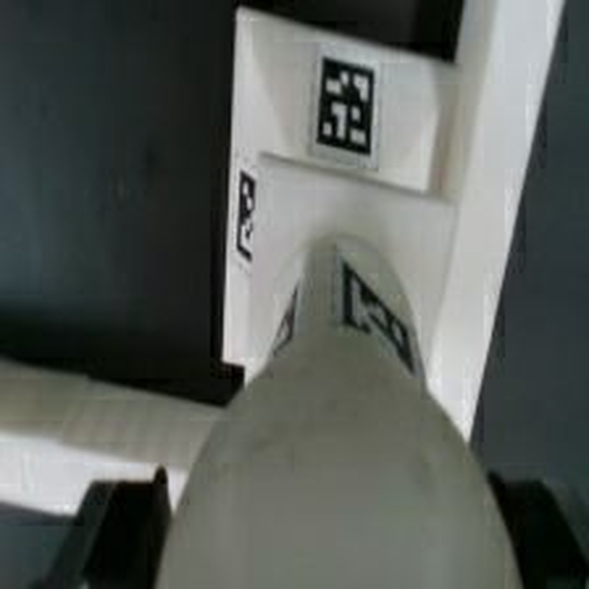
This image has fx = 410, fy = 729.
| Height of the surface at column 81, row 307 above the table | 0 inches |
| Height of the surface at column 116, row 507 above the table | 4 inches |
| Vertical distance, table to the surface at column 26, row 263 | 0 inches |
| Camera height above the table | 7 inches |
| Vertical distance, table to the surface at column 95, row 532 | 4 inches |
